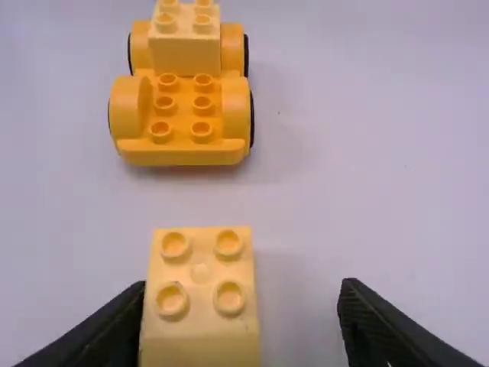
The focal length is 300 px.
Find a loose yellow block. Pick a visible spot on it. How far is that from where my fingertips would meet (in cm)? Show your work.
Where the fingertips would meet: pixel (247, 297), depth ≈ 9.5 cm
Loose yellow block: pixel (202, 336), depth ≈ 7.8 cm
Forward = object depth − fingertip depth = 7.8 − 9.5 = -1.7 cm
Right of the fingertips ≈ -1.2 cm
Down from the fingertips ≈ 0.4 cm
Distance = √(forward² + right² + down²) = √((-1.7)² + (-1.2)² + 0.4²) = 2.1 cm
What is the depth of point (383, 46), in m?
0.212
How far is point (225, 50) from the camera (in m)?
0.145
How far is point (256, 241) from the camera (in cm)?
11.9
